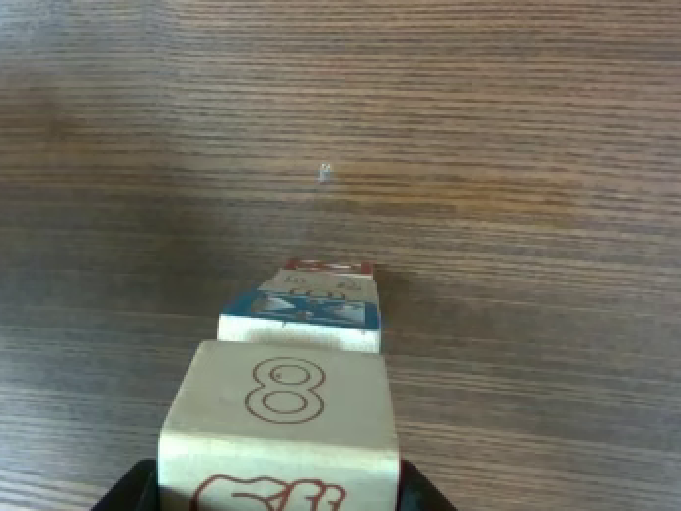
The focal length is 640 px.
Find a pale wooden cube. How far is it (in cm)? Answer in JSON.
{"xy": [279, 456], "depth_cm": 8.1}
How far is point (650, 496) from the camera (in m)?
0.228
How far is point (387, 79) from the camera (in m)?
0.224
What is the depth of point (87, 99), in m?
0.241
